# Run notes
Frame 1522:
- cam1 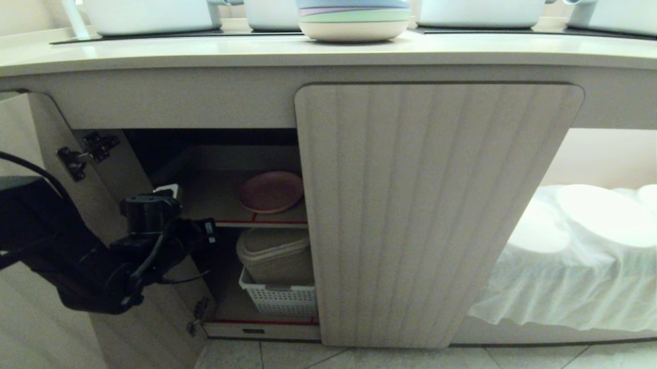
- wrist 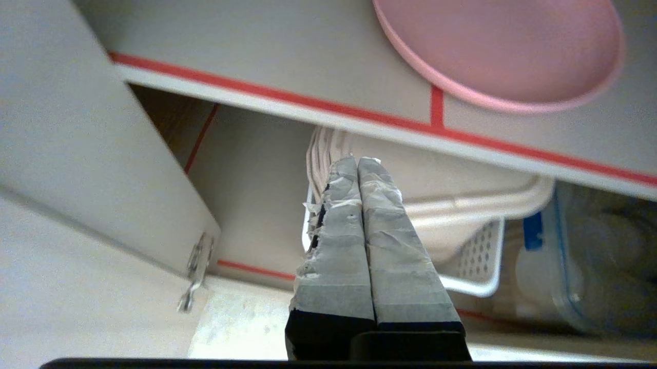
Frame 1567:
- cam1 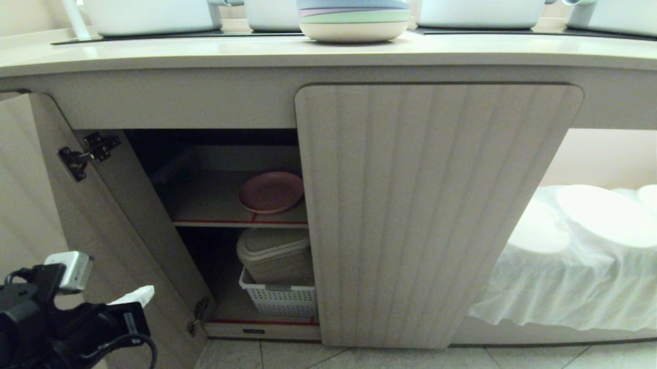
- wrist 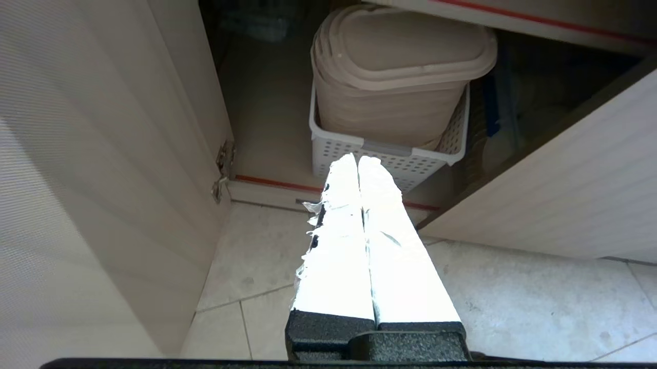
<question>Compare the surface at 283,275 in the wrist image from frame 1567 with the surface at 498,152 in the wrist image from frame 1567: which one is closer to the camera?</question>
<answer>surface at 498,152 in the wrist image from frame 1567</answer>
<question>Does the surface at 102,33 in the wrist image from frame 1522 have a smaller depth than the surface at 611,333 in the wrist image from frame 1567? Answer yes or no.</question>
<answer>Yes</answer>
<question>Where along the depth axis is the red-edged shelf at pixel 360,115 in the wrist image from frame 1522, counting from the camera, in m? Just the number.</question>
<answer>0.230</answer>
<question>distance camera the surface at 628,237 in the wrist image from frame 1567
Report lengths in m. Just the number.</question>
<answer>0.582</answer>
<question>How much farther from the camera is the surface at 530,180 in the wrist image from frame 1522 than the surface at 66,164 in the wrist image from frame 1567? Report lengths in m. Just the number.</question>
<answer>0.105</answer>
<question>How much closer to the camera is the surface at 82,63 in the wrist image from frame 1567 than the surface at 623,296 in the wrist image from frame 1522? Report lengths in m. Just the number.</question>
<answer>0.219</answer>
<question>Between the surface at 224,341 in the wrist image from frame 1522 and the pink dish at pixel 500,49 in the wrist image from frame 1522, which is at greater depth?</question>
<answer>surface at 224,341 in the wrist image from frame 1522</answer>
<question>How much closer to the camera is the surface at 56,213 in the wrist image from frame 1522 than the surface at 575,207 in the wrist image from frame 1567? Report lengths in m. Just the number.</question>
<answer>0.313</answer>
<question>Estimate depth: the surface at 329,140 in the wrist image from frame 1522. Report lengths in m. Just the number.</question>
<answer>0.348</answer>
